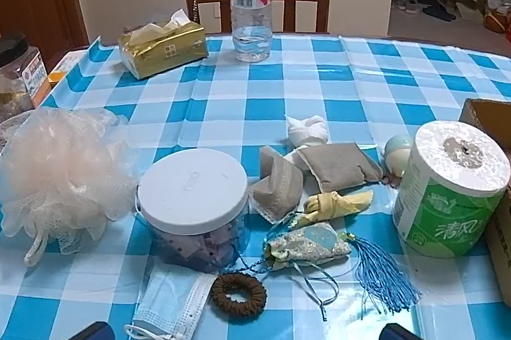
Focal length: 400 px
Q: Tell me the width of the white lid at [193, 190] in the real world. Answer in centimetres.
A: I'd say 9.4 centimetres.
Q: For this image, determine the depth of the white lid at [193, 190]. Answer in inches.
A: It's 13.2 inches away.
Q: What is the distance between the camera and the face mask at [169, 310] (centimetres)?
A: Approximately 30.0 centimetres.
